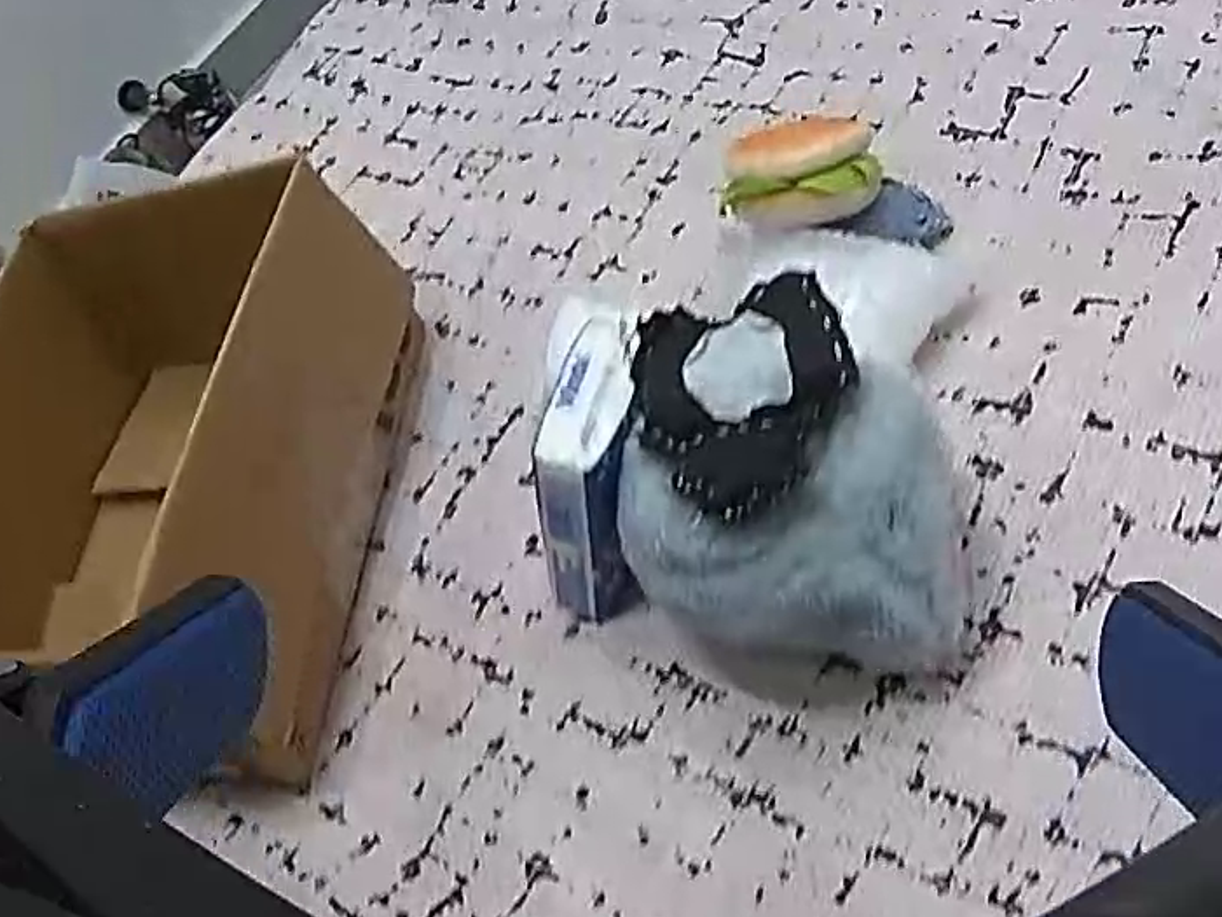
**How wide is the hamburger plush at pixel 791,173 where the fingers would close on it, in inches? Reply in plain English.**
The hamburger plush at pixel 791,173 is approximately 2 in in width.

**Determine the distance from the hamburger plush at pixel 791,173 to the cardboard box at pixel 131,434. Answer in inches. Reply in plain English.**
Measured point to point, the hamburger plush at pixel 791,173 and the cardboard box at pixel 131,434 are 12 in apart.

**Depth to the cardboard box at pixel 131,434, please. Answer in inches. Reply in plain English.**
The camera is separated from the cardboard box at pixel 131,434 by 20 in.

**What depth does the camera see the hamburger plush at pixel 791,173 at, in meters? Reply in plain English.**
Measured from the camera, the hamburger plush at pixel 791,173 is 0.39 m away.

